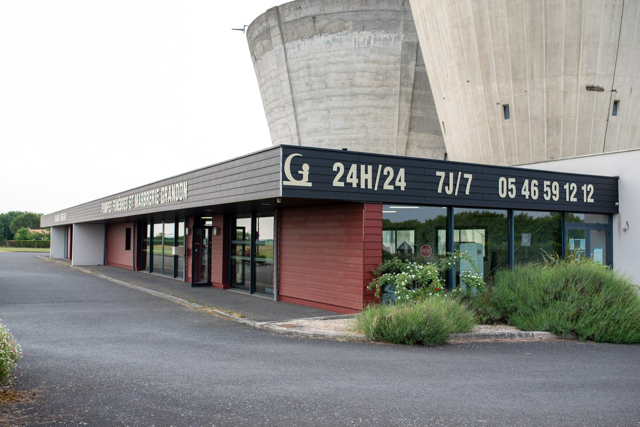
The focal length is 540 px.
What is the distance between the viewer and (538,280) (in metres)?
10.7

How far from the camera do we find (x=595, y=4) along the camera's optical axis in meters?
19.9

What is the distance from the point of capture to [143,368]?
22.4 ft

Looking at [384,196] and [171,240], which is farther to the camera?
[171,240]

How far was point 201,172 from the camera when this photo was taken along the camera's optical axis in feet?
49.2

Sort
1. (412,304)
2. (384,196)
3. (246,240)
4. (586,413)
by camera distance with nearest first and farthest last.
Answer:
(586,413) → (412,304) → (384,196) → (246,240)

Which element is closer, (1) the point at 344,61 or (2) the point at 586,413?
(2) the point at 586,413

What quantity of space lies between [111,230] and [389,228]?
25.6 metres

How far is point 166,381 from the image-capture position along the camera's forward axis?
616 centimetres

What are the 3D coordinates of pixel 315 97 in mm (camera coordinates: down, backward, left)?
(-8555, -39406, 322)

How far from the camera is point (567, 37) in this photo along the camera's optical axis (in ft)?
66.8

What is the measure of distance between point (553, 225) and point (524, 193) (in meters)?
1.79

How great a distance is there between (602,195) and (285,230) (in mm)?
9441

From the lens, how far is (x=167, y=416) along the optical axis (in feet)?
16.3

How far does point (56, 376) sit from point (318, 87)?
114ft

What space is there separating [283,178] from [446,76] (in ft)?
52.3

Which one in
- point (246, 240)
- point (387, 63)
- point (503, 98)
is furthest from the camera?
point (387, 63)

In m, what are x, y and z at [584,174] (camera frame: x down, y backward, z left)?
(-1.12, -15.52, -7.68)

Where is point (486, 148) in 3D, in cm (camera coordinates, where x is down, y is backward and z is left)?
(-279, -2298, -716)

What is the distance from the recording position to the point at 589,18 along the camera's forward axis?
20.0 metres

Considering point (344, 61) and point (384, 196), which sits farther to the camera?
point (344, 61)

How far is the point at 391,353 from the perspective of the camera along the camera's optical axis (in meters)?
8.09

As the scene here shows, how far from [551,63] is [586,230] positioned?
26.6ft
